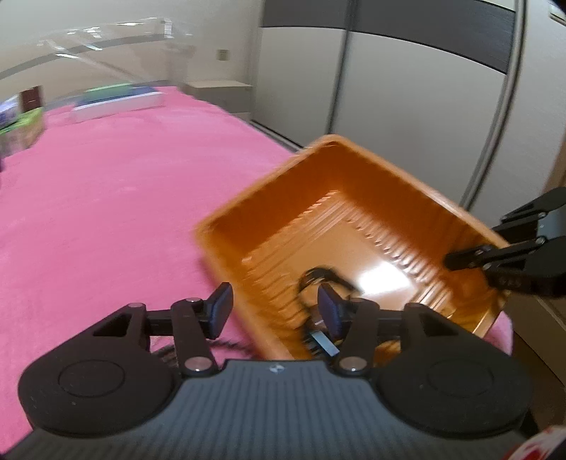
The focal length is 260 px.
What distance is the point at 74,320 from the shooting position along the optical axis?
0.20 m

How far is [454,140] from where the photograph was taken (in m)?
0.88

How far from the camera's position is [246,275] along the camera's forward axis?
0.27 metres

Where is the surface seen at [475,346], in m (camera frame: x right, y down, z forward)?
(0.059, 0.036, 0.055)

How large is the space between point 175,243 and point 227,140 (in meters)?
0.36

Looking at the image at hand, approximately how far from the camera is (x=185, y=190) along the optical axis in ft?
1.32

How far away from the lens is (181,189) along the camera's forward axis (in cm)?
40.2

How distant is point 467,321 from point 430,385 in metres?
0.18

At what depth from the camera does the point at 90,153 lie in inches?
19.18

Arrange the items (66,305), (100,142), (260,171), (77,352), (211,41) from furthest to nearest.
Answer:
(211,41)
(100,142)
(260,171)
(66,305)
(77,352)

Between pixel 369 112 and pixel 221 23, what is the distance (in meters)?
1.25

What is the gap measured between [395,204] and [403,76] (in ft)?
3.43

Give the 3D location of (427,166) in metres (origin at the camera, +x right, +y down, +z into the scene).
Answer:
(0.679, -0.257, 1.029)

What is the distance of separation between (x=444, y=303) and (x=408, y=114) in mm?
1076

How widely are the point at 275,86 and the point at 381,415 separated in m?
1.92

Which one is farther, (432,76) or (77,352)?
(432,76)

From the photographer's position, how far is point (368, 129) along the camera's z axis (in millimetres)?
1233

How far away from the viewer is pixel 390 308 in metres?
0.23

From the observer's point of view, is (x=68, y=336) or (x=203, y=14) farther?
(x=203, y=14)

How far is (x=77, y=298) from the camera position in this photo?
0.21 meters

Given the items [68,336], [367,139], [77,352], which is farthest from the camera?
[367,139]

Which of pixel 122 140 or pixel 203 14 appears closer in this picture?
pixel 122 140

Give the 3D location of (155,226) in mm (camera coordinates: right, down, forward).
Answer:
(-160, 4, 324)
